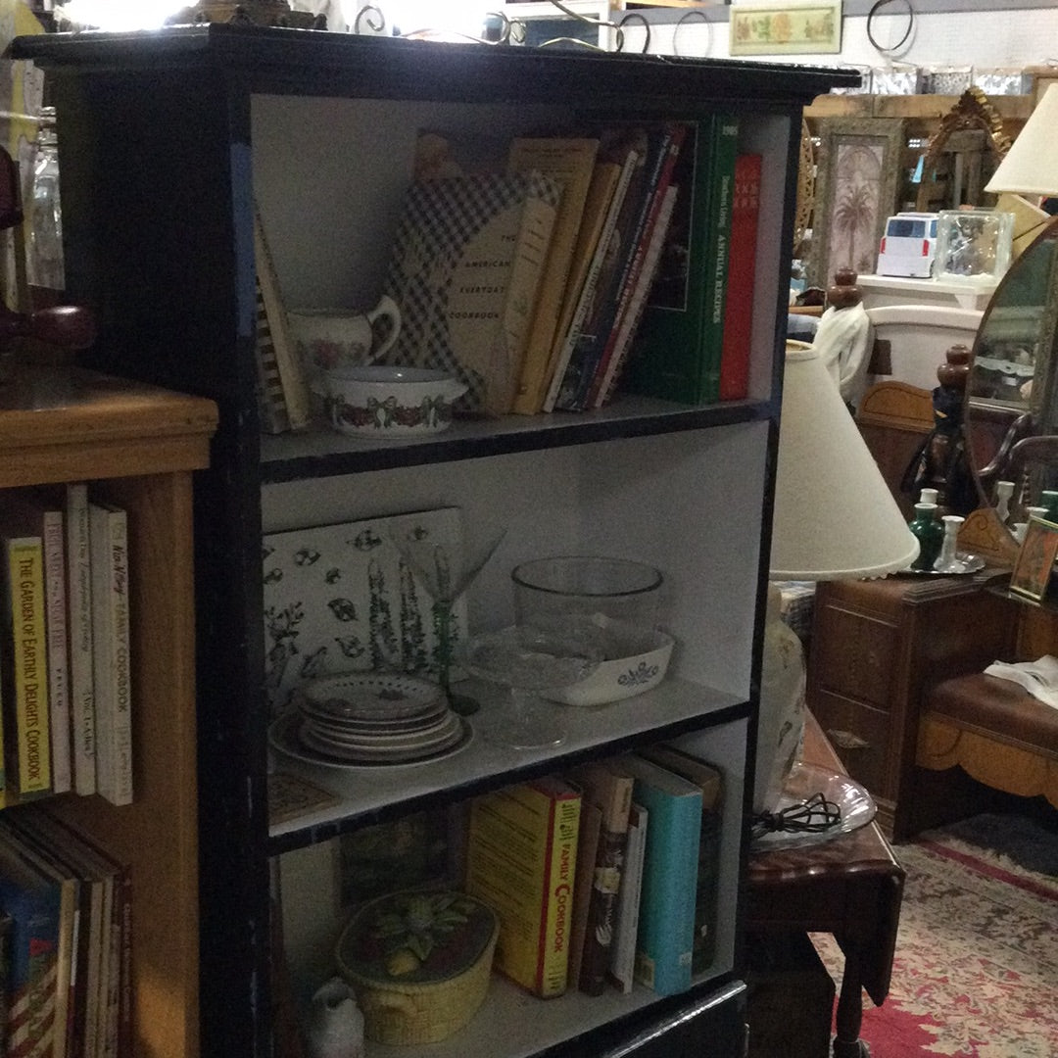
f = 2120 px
The image puts the table lamp at (817, 546) at a depth of 2.48 m.
The image puts the red hardcover book at (740, 279) at a depth of 2.27 m.
The image puts the point at (673, 756) at a depth of 2.47 m.
The image puts the point at (398, 85) at a depth of 1.95 m.
The image puts the clear glass bowl at (586, 591) at a depth of 2.50 m.
The image puts the green hardcover book at (691, 275) at a depth of 2.25 m.
distance from the clear glass bowl at (586, 591) to the red hardcover book at (740, 279) is roughly 0.44 m
